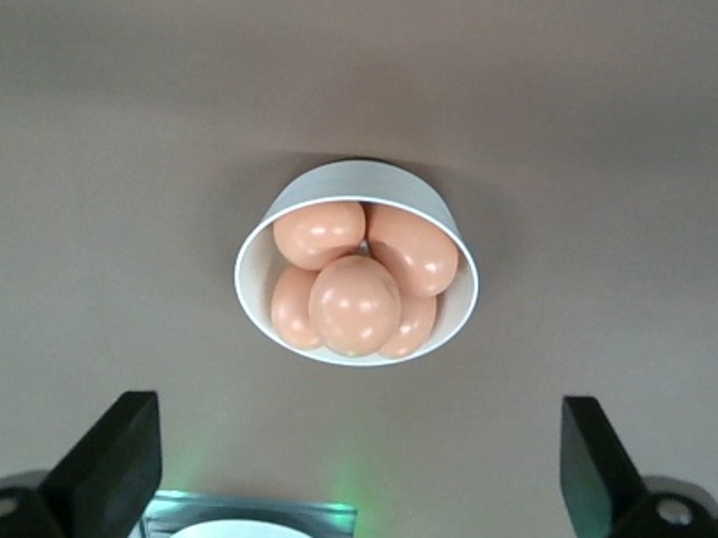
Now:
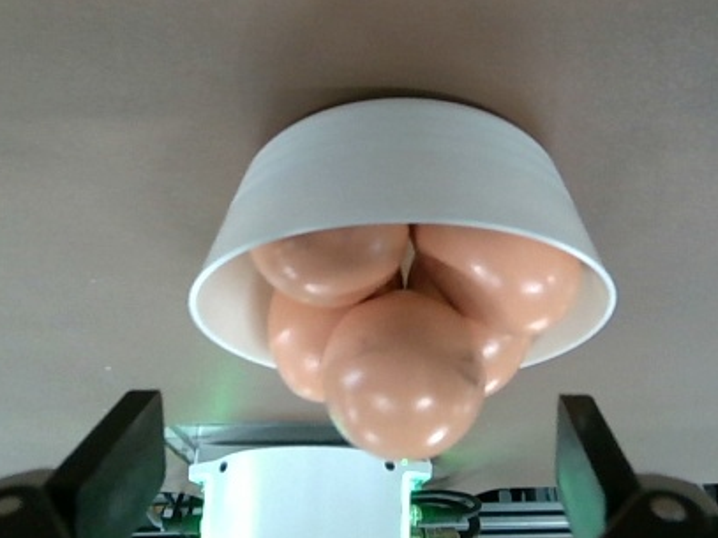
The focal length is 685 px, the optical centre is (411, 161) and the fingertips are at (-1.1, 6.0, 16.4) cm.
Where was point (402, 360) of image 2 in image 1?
[358, 278]
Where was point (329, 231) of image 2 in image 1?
[324, 205]
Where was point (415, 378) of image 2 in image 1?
[364, 289]
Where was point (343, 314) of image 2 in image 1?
[323, 268]
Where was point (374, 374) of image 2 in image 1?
[341, 286]
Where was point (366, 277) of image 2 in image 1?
[340, 240]
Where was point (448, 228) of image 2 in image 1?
[389, 219]
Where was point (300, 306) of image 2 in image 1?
[298, 271]
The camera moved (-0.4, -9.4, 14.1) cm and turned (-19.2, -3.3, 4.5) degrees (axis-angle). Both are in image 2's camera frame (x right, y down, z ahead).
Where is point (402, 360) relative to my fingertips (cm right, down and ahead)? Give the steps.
Same point in image 1: (358, 278)
Lens distortion: small
Without the rotation = (358, 278) rotated by (19.2, 3.3, -4.5) degrees = (398, 49)
Parallax in y = 49 - 360 = -311 px
Pixels from centre = 49 - 161 = -112 px
Depth = (focal length × move down - pixels from centre × move ahead) / parallax = (685 × (-9.4) - (-112) × 14.1) / (-311) = (-6439 - (-1579.2)) / (-311) = -4859.8 / (-311) = 15.6 cm
Right of the camera = (x - centre x) × depth / focal length = (402 - 411) × 15.6 / 685 = -0.2 cm
Down from the camera = (y - centre y) × depth / focal length = (360 - 161) × 15.6 / 685 = 4.5 cm
From the fingertips = (right, down, depth) - fingertips = (-0.2, 4.5, 15.6) - (-1.1, 6.0, 16.4) = (0.9, -1.5, -0.8) cm
If I closed now, would that point be between the fingertips? maybe
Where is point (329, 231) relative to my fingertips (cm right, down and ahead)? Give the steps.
Same point in image 1: (324, 205)
Lens distortion: small
Without the rotation = (324, 205) rotated by (19.2, 3.3, -4.5) degrees = (356, -23)
Parallax in y = -23 - 231 = -254 px
Pixels from centre = -23 - 161 = -184 px
Depth = (focal length × move down - pixels from centre × move ahead) / parallax = (685 × (-9.4) - (-184) × 14.1) / (-254) = (-6439 - (-2594.4)) / (-254) = -3844.6 / (-254) = 15.1 cm
Right of the camera = (x - centre x) × depth / focal length = (329 - 411) × 15.1 / 685 = -1.8 cm
Down from the camera = (y - centre y) × depth / focal length = (231 - 161) × 15.1 / 685 = 1.5 cm
From the fingertips = (right, down, depth) - fingertips = (-1.8, 1.5, 15.1) - (-1.1, 6.0, 16.4) = (-0.7, -4.5, -1.3) cm
If I closed now, would that point be between the fingertips? no
